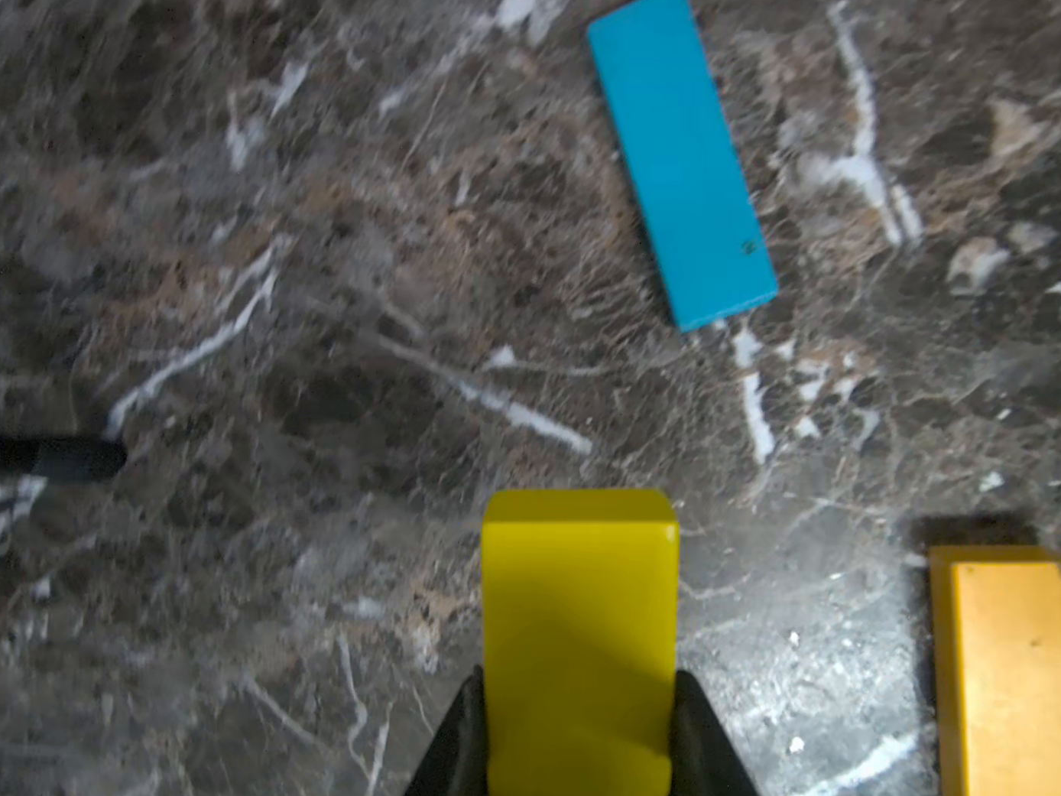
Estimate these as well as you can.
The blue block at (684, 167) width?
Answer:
about 29 mm
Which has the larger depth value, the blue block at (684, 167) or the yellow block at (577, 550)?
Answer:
the blue block
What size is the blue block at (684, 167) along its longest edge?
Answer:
about 90 mm
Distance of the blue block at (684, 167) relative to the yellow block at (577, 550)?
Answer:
about 115 mm
